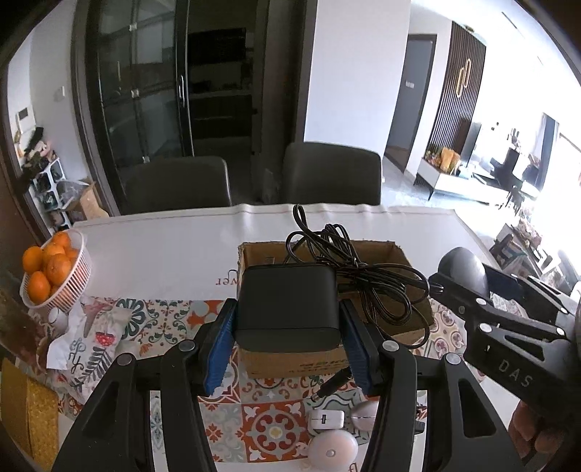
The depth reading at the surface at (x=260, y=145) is one hundred fifty-two centimetres.
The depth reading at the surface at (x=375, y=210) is sixty-five centimetres.
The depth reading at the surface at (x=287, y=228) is fifty-six centimetres.
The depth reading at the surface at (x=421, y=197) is two hundred thirty-two centimetres.
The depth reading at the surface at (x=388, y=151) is three hundred twenty-five centimetres.
